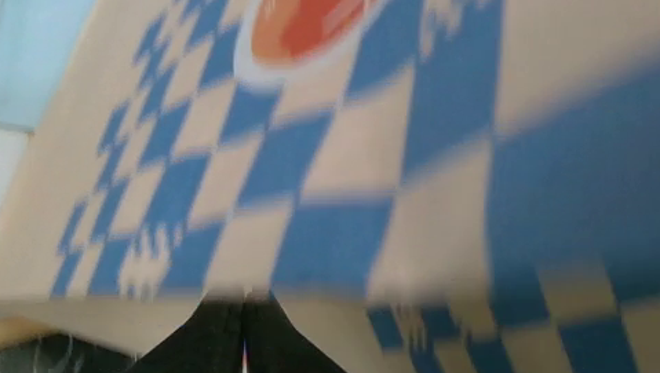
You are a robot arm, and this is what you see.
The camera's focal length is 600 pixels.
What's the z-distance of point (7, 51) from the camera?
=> 8.5 in
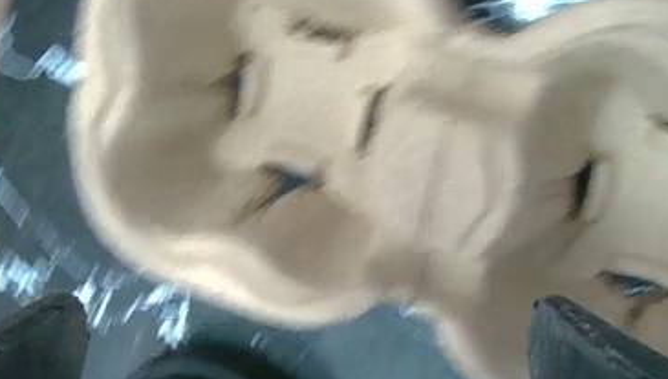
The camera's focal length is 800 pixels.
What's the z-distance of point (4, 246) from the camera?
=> 12.6 in
